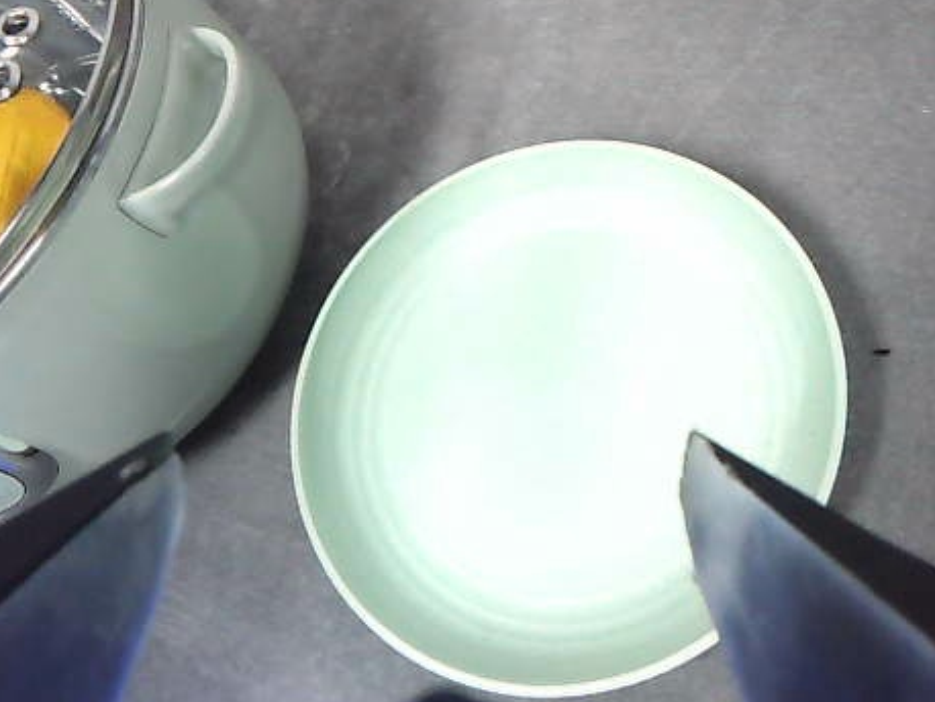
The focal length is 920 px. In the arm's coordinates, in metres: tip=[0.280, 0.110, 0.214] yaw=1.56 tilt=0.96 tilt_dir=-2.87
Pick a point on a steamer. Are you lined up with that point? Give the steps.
Steamer: at (174, 284)
Going straight down, the gripper lands at: (643, 656)
Error right in the picture ≈ -0.147 m
Error up in the picture ≈ 0.124 m
Picture right, in the arm's axes = (cos(yaw), sin(yaw)) = (cos(1.56), sin(1.56)) = (0.011, 1.000)
Picture up, in the arm's axes = (-sin(yaw), cos(yaw)) = (-1.000, 0.011)
Move = error right × picture right + error up × picture up = -0.147 × (0.011, 1.000) + 0.124 × (-1.000, 0.011) = (-0.126, -0.146) m
New position = tip + move = (0.280, 0.110) + (-0.126, -0.146) = (0.154, -0.036) m
Distance to move = √((-0.126)² + (-0.146)²) = 0.193 m
Lined up (within 0.02 m)? 0.193 ≥ 0.02, so no
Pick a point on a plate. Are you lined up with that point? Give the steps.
Plate: at (570, 407)
Going straight down, the gripper lands at: (643, 656)
Error right in the picture ≈ -0.020 m
Error up in the picture ≈ 0.089 m
Picture right, in the arm's axes = (cos(yaw), sin(yaw)) = (cos(1.56), sin(1.56)) = (0.011, 1.000)
Picture up, in the arm's axes = (-sin(yaw), cos(yaw)) = (-1.000, 0.011)
Move = error right × picture right + error up × picture up = -0.020 × (0.011, 1.000) + 0.089 × (-1.000, 0.011) = (-0.089, -0.019) m
New position = tip + move = (0.280, 0.110) + (-0.089, -0.019) = (0.191, 0.091) m
Distance to move = √((-0.089)² + (-0.019)²) = 0.091 m
Lined up (within 0.02 m)? 0.091 ≥ 0.02, so no
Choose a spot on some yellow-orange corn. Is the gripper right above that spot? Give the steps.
Yellow-orange corn: at (5, 182)
Going straight down, the gripper lands at: (643, 656)
Error right in the picture ≈ -0.240 m
Error up in the picture ≈ 0.189 m
Picture right, in the arm's axes = (cos(yaw), sin(yaw)) = (cos(1.56), sin(1.56)) = (0.011, 1.000)
Picture up, in the arm's axes = (-sin(yaw), cos(yaw)) = (-1.000, 0.011)
Move = error right × picture right + error up × picture up = -0.240 × (0.011, 1.000) + 0.189 × (-1.000, 0.011) = (-0.192, -0.238) m
New position = tip + move = (0.280, 0.110) + (-0.192, -0.238) = (0.088, -0.128) m
Distance to move = √((-0.192)² + (-0.238)²) = 0.306 m
Lined up (within 0.02 m)? 0.306 ≥ 0.02, so no
